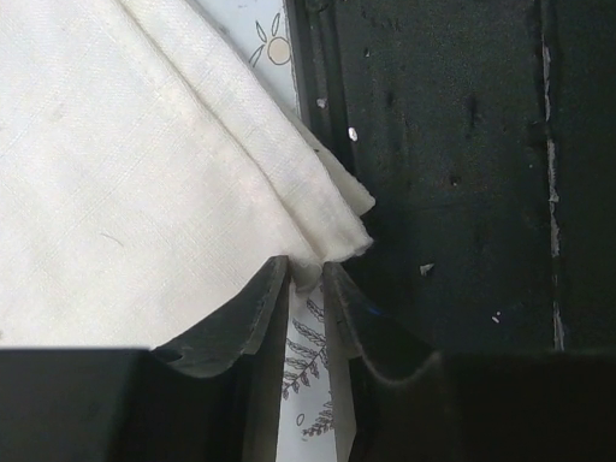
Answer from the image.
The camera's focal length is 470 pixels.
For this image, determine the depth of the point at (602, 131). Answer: about 13.8 centimetres
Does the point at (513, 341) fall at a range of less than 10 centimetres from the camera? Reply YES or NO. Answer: NO
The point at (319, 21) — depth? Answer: about 14.6 centimetres
